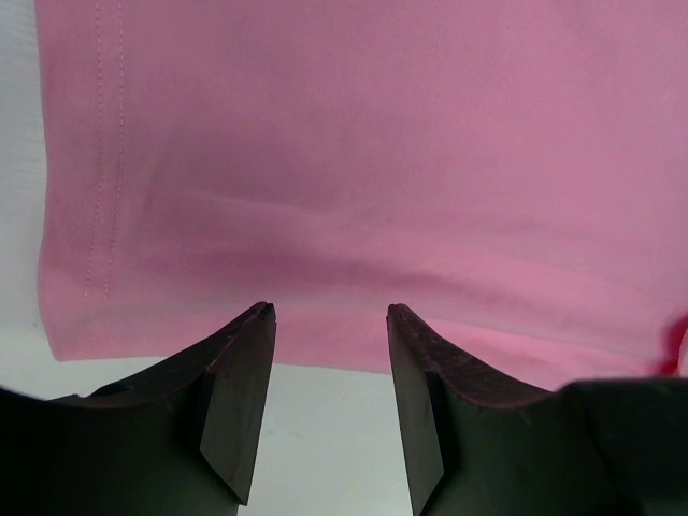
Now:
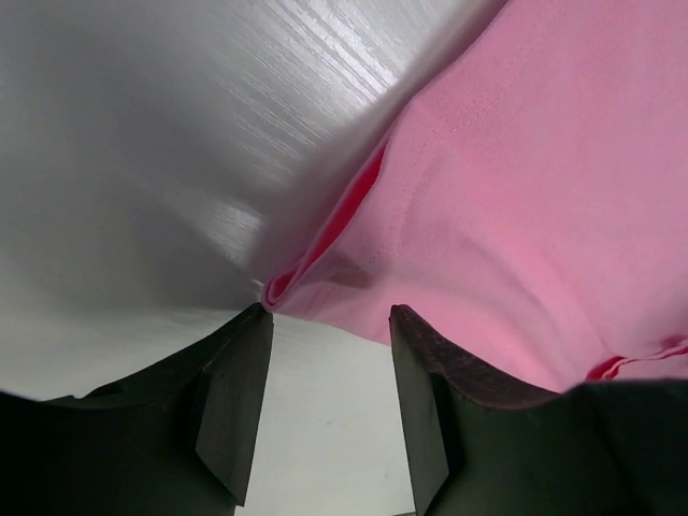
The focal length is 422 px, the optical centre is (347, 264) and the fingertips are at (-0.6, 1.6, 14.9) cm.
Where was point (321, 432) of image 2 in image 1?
[270, 443]
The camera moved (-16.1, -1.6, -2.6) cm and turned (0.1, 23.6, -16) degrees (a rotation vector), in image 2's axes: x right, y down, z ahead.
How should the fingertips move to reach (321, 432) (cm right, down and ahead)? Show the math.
Same point in image 1: (270, 443)
Lens distortion: small
Corrected for the turn = (270, 443) rotated by (-0.1, -23.6, 16) degrees = (3, 421)
Disparity in x = 3 - 321 = -318 px
Pixels from centre = 3 - 347 = -344 px
Depth = (focal length * move right - pixels from centre * move ahead) / disparity = (422 * (-16.1) - (-344) * (-2.6)) / (-318) = (-6794.2 - 894.4) / (-318) = -7688.6 / (-318) = 24.2 cm
Right of the camera = (x - centre x) * depth / focal length = (321 - 347) * 24.2 / 422 = -1.5 cm
Down from the camera = (y - centre y) * depth / focal length = (432 - 264) * 24.2 / 422 = 9.6 cm
From the fingertips = (right, down, depth) - fingertips = (-1.5, 9.6, 24.2) - (-0.6, 1.6, 14.9) = (-0.9, 8.0, 9.3) cm
Would closing now pinch that exact spot? no
